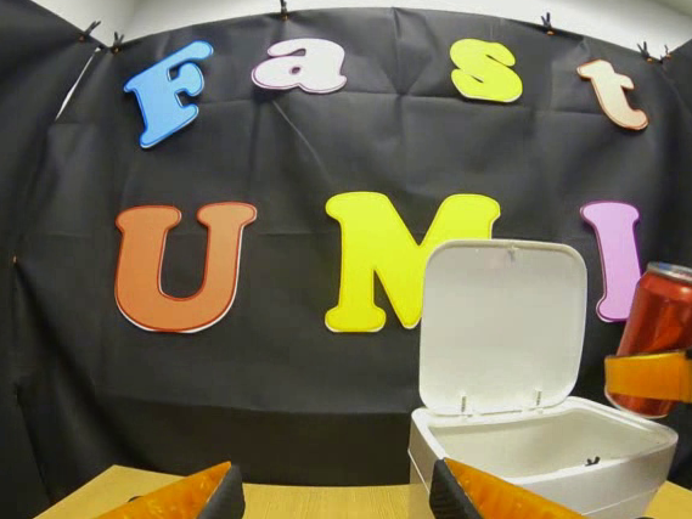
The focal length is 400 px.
the point at (291, 45) to the point at (129, 439) dist (inches) ... 40.2
3D distance between the point at (52, 445) and the point at (73, 359) (inches) ... 9.5
real distance the point at (168, 95) to the point at (325, 203) (inches) ... 19.3
sensor-to-point at (168, 95) distance (inches) ... 29.8
